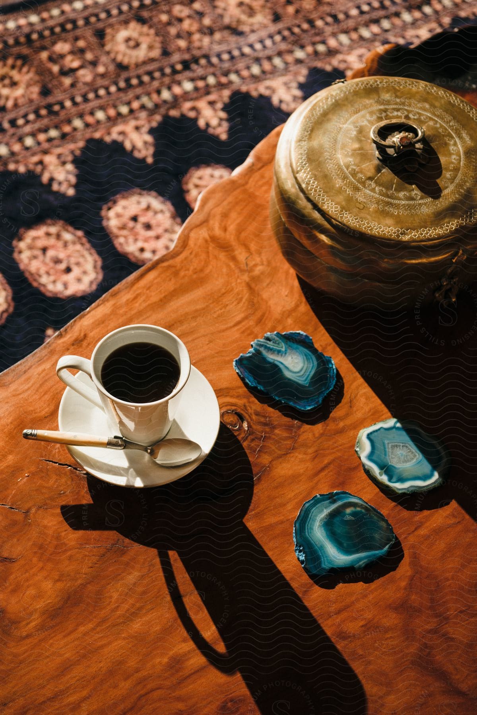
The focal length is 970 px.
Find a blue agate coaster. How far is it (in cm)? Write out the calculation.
Location: (288, 369)
Edge pixels: (239, 355), (334, 385)
Size in pixels = √((334 − 239)² + (385 − 355)²) = 100 px
Actual size ≈ 9.0 cm
Depth = focal length × actual size / size in pixels = 970 × 9.0 / 100 = 87.3 cm
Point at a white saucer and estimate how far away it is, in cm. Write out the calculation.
Location: (135, 461)
Edge pixels: (66, 447), (220, 424)
Size in pixels = √((220 − 66)² + (447 − 424)²) = 156 px
Actual size ≈ 13.0 cm
Depth = focal length × actual size / size in pixels = 970 × 13.0 / 156 = 80.8 cm
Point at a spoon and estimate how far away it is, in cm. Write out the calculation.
Location: (156, 451)
Edge pixels: (23, 432), (200, 454)
Size in pixels = √((200 − 23)² + (454 − 432)²) = 178 px
Actual size ≈ 14.6 cm
Depth = focal length × actual size / size in pixels = 970 × 14.6 / 178 = 79.6 cm
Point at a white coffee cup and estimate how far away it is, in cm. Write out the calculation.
Location: (121, 410)
Edge pixels: (64, 356), (172, 418)
Size in pixels = √((172 − 64)² + (418 − 356)²) = 125 px
Actual size ≈ 9.9 cm
Depth = focal length × actual size / size in pixels = 970 × 9.9 / 125 = 76.8 cm
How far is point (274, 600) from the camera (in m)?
0.801
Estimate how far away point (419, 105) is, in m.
0.866
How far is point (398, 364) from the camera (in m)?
0.893
